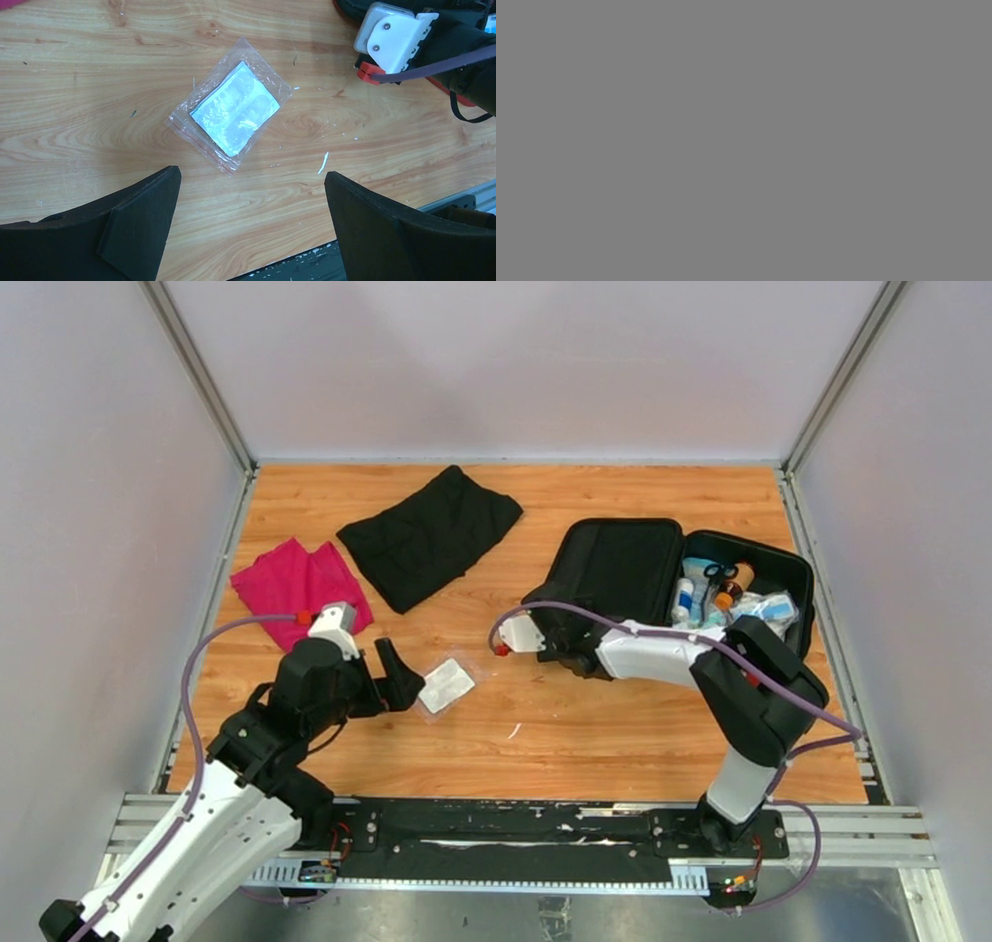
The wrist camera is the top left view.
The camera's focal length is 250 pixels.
* **the bag near (234,108) lateral side relative to the gripper:** left
* **forward reach from fingertips to the bag near (234,108) (mm):** 126
